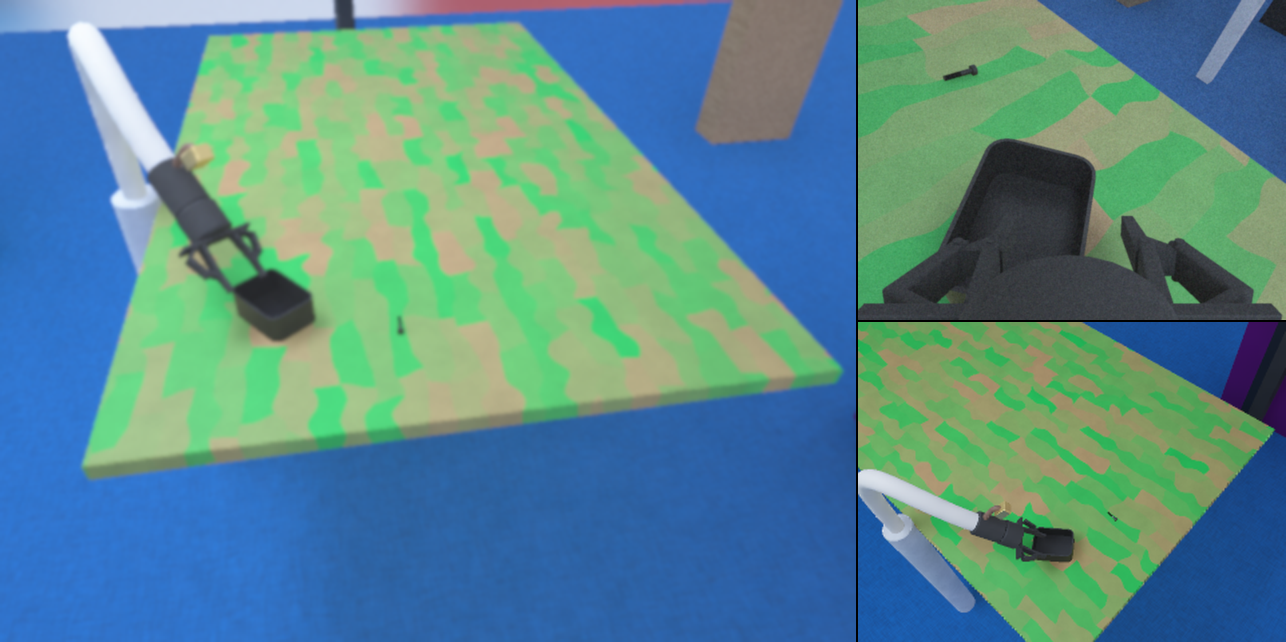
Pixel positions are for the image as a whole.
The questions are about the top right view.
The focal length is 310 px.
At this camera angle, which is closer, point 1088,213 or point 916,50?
point 1088,213

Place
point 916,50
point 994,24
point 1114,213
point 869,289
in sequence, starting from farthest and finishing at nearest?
point 994,24 → point 916,50 → point 1114,213 → point 869,289

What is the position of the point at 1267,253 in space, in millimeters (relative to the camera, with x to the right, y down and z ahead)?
(170, 82, 268)

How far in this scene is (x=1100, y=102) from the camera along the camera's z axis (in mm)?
351

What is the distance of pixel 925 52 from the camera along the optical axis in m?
0.35

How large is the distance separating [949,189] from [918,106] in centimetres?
10.3

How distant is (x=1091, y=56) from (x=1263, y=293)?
318 mm

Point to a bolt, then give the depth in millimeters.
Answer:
(962, 72), 328 millimeters

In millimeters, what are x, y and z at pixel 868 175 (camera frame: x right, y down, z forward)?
(-163, 12, 245)

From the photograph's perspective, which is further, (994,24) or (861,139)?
(994,24)

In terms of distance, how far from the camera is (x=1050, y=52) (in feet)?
1.30

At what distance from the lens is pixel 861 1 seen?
38.9cm

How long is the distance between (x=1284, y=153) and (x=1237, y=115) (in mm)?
302

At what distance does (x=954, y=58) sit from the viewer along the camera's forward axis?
13.89 inches

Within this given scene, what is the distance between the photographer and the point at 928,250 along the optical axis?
0.717ft

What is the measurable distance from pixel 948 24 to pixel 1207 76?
5.620 ft

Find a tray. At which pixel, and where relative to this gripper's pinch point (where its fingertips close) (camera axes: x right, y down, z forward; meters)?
(1030,196), offset (-0.033, -0.007, 0.084)

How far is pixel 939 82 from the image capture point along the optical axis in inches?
12.79

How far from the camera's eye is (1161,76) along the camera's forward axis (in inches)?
70.07
